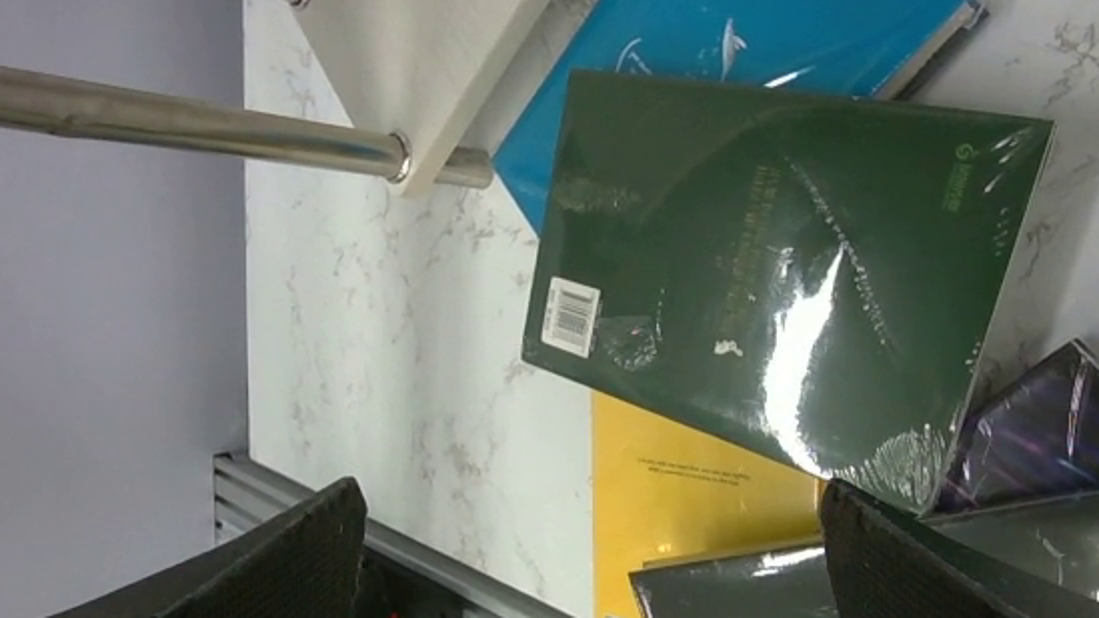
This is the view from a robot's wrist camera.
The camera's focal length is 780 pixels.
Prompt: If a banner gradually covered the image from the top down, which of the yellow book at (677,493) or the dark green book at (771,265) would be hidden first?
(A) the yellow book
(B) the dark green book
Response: B

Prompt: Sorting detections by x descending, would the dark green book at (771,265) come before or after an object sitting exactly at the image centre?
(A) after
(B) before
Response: B

